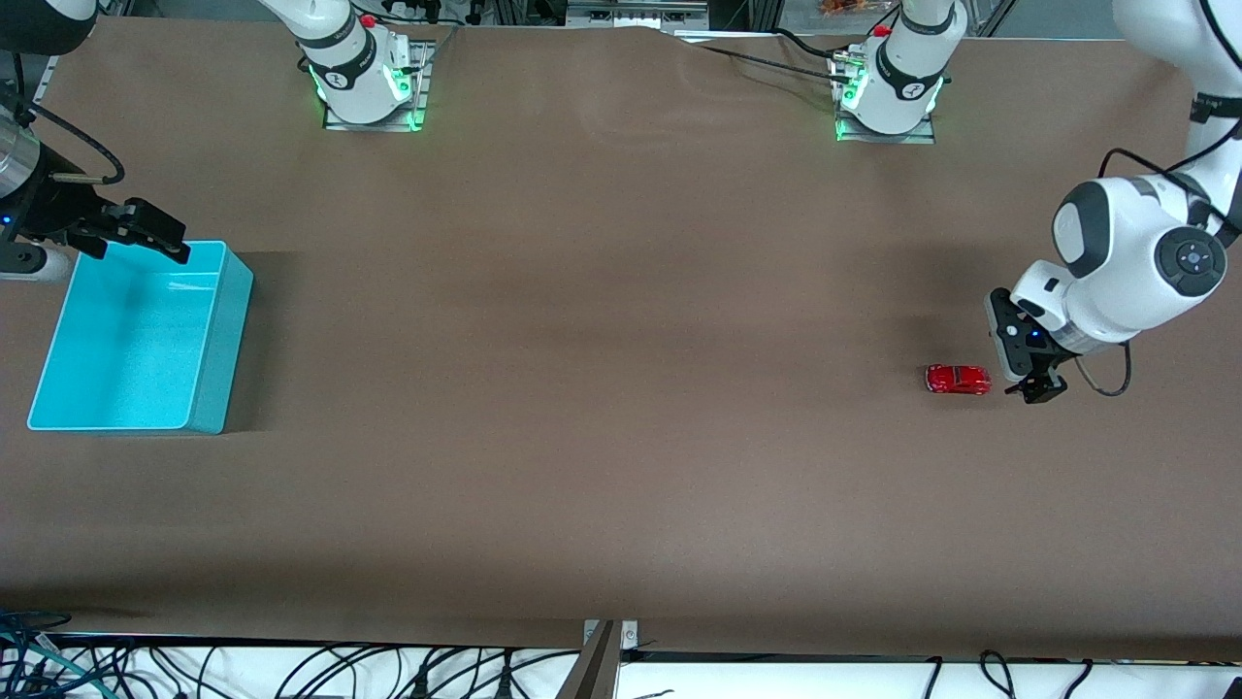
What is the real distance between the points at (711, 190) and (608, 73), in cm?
33.2
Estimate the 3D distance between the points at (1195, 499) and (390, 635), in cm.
129.4
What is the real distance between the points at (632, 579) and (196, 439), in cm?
75.9
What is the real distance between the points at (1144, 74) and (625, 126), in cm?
107.3
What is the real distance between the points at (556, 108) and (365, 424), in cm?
70.0
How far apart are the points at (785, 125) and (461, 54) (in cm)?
67.9
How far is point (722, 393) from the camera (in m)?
1.082
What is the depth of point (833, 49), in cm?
127.9
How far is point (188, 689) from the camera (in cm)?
93.7
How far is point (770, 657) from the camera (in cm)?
95.5
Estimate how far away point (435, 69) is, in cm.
129.6
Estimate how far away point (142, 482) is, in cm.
103.3
